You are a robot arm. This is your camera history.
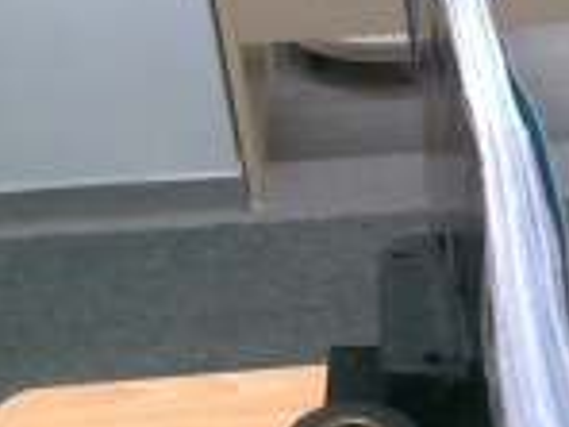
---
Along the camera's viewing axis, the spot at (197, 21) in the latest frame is 1.46 m out.
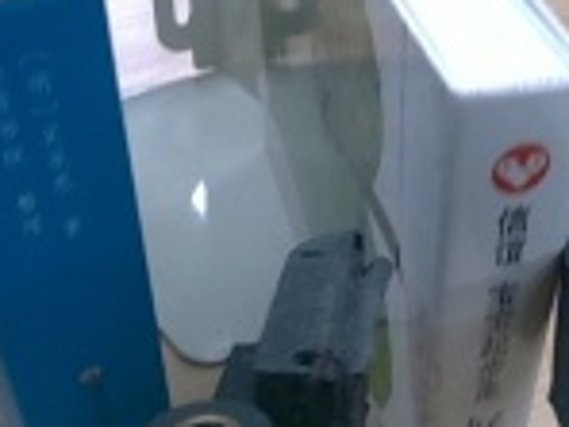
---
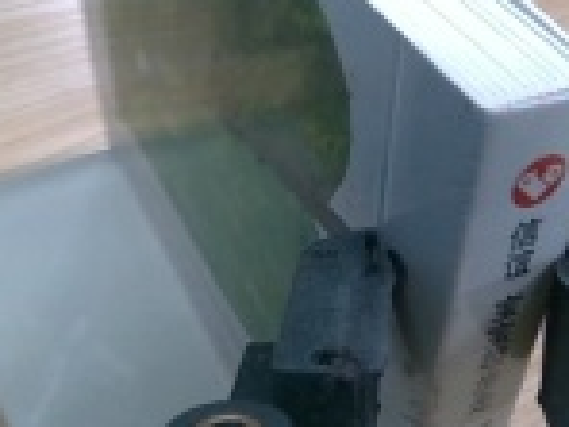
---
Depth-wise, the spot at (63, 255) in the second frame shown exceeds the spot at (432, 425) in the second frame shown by 0.04 m.
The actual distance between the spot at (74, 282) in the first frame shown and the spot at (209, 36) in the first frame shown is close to 0.50 m.
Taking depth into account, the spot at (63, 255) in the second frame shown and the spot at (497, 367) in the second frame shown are 0.07 m apart.
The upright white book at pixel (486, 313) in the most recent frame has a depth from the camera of 0.09 m.
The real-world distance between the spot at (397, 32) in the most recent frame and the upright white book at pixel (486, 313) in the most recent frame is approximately 0.03 m.
